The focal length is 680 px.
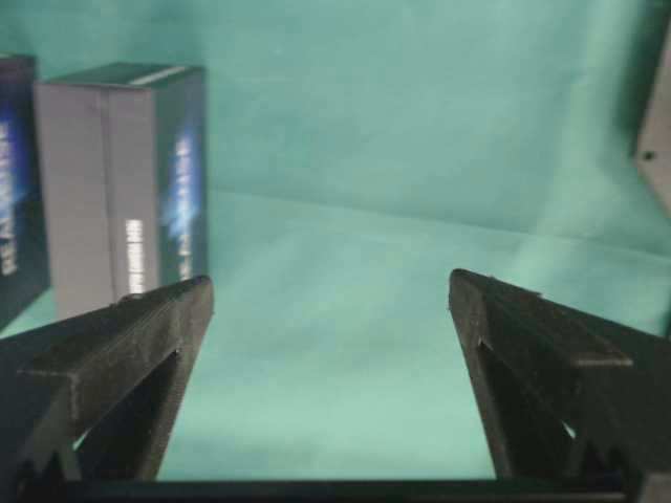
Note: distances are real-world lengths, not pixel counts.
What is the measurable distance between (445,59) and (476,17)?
26 millimetres

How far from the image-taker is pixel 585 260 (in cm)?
39.3

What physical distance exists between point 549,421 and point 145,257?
23.6 cm

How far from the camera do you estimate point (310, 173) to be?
1.278 feet

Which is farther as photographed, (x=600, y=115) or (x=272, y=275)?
(x=272, y=275)

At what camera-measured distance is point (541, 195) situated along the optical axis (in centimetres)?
38.2

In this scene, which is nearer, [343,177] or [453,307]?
[453,307]

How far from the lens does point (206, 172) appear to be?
1.284ft

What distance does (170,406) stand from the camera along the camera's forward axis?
0.137 meters

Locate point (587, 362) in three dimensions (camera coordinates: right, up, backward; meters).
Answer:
(0.035, -0.014, -0.094)

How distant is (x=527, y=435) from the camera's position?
0.396 ft

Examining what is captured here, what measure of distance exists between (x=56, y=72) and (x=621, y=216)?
0.326m

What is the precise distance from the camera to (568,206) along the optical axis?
1.255 ft

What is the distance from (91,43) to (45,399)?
13.07 inches

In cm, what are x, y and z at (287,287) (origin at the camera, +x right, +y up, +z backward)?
(-2.7, -1.6, -41.7)

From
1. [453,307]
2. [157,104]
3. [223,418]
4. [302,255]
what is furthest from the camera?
[223,418]

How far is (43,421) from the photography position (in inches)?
3.37

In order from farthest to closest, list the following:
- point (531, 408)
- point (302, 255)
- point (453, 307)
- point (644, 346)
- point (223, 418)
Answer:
point (223, 418)
point (302, 255)
point (453, 307)
point (531, 408)
point (644, 346)

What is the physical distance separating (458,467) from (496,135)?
220 millimetres

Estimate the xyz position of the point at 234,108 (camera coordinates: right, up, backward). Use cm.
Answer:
(-5.4, 8.5, -38.0)

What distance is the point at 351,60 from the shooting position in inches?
14.35

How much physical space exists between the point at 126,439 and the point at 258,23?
28.8 cm

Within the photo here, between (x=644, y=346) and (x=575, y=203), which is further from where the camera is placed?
(x=575, y=203)
